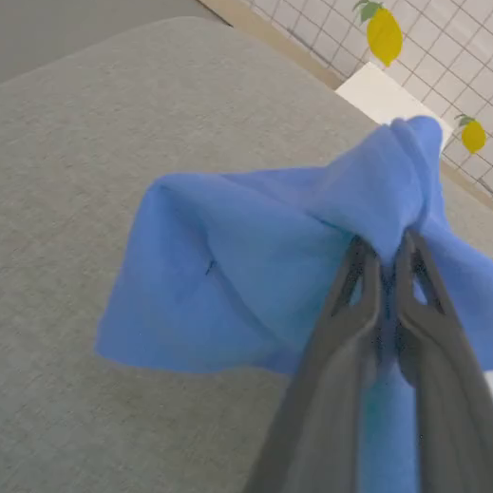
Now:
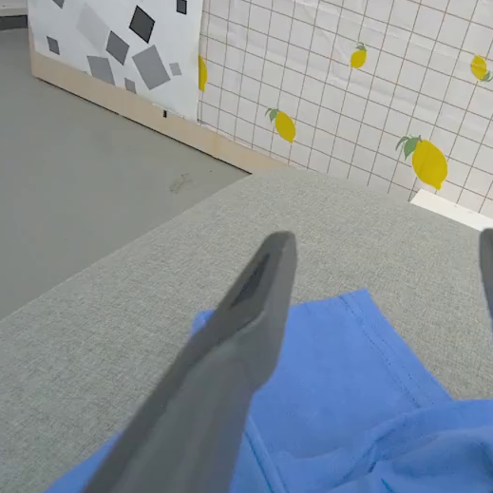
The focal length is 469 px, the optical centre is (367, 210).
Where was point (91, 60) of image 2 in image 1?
out of view
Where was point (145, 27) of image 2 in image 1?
out of view
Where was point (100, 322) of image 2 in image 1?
out of view
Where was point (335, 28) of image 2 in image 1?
out of view
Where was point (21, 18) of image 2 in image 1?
out of view
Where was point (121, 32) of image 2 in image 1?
out of view
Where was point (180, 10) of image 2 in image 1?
out of view
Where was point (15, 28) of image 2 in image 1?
out of view
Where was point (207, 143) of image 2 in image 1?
out of view
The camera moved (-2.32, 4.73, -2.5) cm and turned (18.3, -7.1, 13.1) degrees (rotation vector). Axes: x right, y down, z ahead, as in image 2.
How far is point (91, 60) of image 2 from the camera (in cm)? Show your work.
Match in image 1: out of view, so can't triangulate
Depth ≈ 117.5 cm
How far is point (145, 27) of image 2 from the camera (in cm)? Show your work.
Match in image 1: out of view, so can't triangulate
Depth ≈ 107.1 cm
